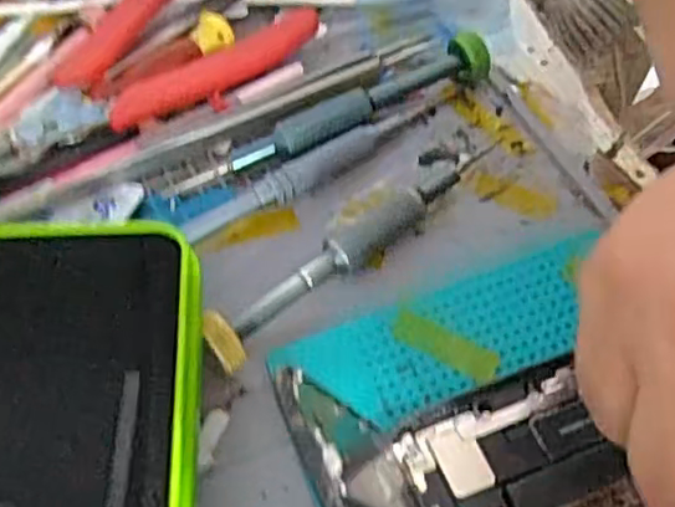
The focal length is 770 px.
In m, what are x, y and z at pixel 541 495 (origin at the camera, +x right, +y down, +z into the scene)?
(0.050, 0.059, 0.188)

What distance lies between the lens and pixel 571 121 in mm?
282

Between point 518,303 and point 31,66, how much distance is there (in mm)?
188

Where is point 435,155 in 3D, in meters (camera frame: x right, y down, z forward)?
(0.034, -0.034, 0.265)

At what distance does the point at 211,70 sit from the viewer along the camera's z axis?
0.890 feet

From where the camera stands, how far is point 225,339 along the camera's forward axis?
0.21 metres

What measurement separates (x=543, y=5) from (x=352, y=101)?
198 mm

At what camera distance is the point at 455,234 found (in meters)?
0.25

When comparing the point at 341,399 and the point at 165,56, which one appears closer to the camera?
the point at 341,399

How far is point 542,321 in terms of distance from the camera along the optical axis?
0.729ft

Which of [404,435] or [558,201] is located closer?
[404,435]

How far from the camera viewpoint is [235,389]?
0.711 ft

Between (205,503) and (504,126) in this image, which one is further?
(504,126)

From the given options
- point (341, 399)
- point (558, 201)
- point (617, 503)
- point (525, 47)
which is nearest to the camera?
point (617, 503)

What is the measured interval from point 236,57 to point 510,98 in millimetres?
101

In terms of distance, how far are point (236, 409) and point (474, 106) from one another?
0.458 feet

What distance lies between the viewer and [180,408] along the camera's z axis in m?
0.19

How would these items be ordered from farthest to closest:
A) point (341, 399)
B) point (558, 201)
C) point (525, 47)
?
point (525, 47) → point (558, 201) → point (341, 399)

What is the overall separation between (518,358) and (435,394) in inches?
1.03

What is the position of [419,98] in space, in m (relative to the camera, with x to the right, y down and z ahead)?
(0.030, -0.056, 0.277)

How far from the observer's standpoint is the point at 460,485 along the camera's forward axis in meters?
0.19

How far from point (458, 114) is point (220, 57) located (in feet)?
0.29

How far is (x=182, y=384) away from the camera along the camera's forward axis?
191 millimetres
